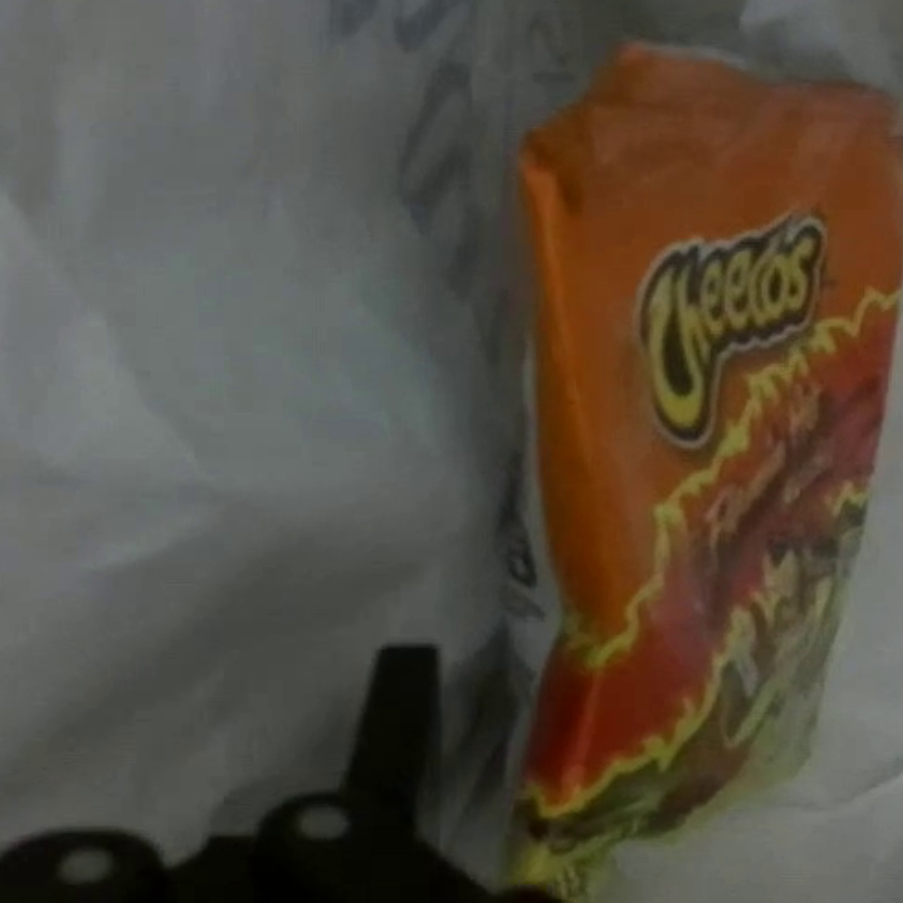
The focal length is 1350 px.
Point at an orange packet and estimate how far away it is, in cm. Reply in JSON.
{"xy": [713, 421], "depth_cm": 18.4}
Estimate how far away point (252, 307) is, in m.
0.15
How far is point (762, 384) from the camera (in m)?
0.20
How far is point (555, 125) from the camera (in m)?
0.15
